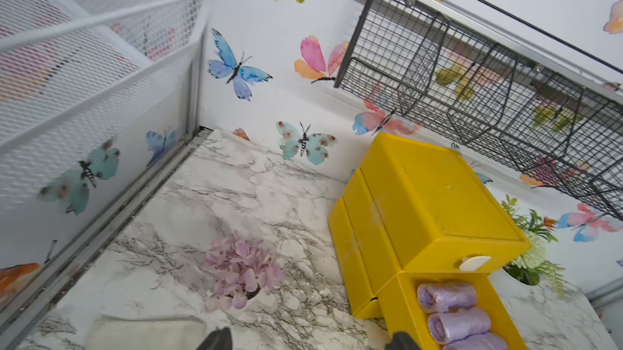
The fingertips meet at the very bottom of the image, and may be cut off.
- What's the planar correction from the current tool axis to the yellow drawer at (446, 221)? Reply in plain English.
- The gripper should go 6.9 inches to the right and 3.8 inches down.
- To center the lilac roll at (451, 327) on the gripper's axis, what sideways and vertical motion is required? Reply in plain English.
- The in-plane displacement from the gripper axis to the lilac roll at (451, 327) amounts to 8.0 inches to the right and 9.5 inches down.
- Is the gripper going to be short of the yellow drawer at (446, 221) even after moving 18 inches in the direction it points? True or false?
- False
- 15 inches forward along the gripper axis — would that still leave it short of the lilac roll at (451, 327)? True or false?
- False
